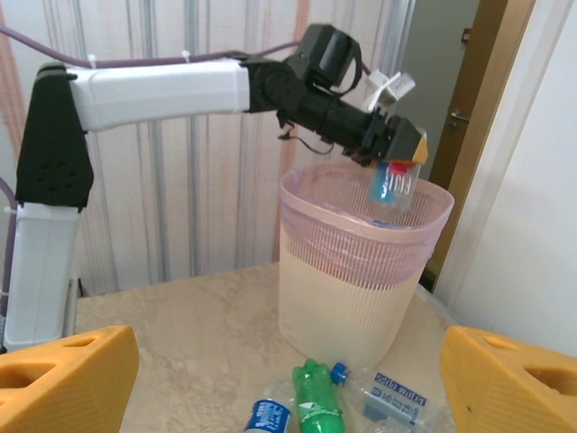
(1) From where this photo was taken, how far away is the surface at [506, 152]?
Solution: In camera coordinates, the surface at [506, 152] has a depth of 0.712 metres.
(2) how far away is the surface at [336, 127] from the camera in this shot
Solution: Along the camera's viewing axis, the surface at [336, 127] is 0.471 metres out.
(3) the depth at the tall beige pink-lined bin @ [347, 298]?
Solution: The distance from the camera to the tall beige pink-lined bin @ [347, 298] is 0.528 metres.
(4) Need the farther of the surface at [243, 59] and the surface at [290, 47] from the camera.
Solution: From the camera's viewpoint, the farther of the surface at [243, 59] and the surface at [290, 47] is the surface at [290, 47].
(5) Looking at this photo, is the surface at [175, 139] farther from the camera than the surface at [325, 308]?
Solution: Yes.
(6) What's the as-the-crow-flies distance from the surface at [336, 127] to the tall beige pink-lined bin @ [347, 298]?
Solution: The surface at [336, 127] and the tall beige pink-lined bin @ [347, 298] are 0.247 metres apart.
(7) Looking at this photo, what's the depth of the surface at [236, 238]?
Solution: The camera sees the surface at [236, 238] at a depth of 0.898 metres.
